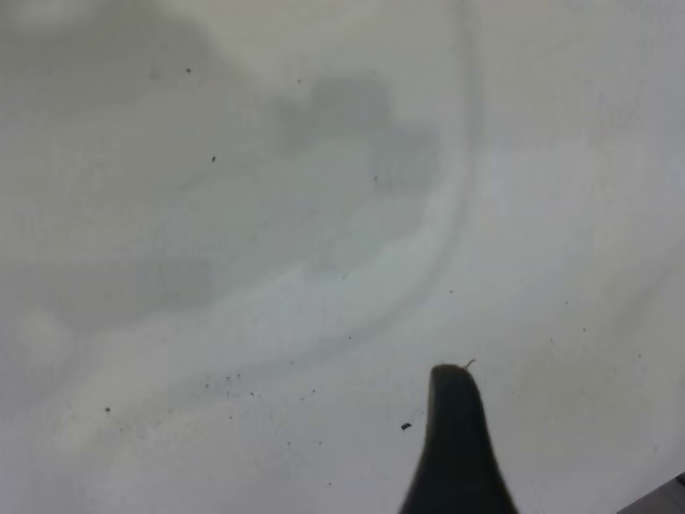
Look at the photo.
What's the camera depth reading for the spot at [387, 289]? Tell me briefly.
Somewhere near 0.211 metres.
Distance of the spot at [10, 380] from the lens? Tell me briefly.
0.174 metres.
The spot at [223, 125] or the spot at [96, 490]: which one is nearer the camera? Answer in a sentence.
That would be the spot at [223, 125].
